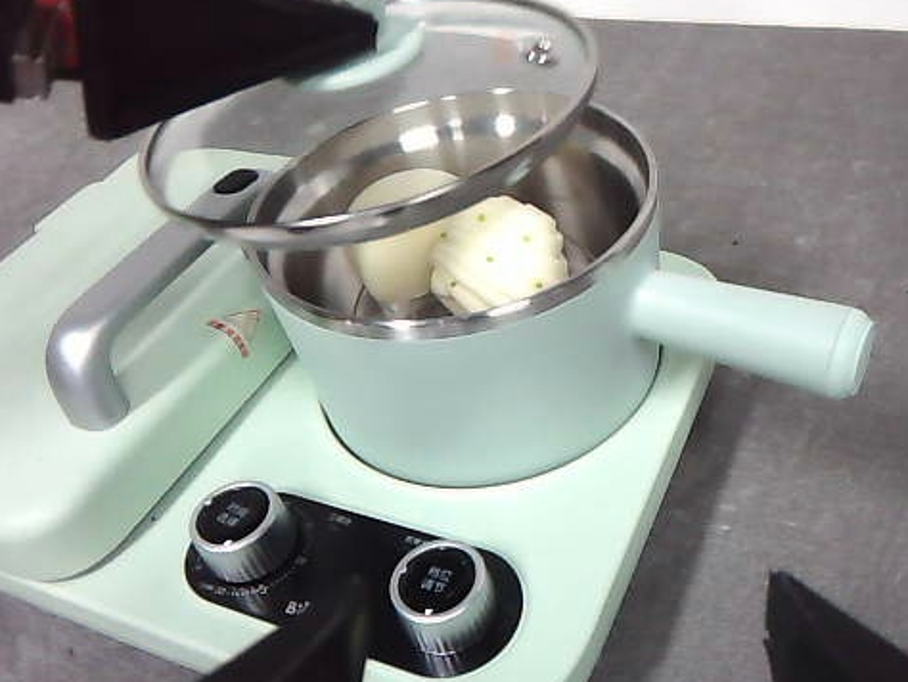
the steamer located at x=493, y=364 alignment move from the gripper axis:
2.4 centimetres left / 2.4 centimetres down.
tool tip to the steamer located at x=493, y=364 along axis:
17.4 centimetres.
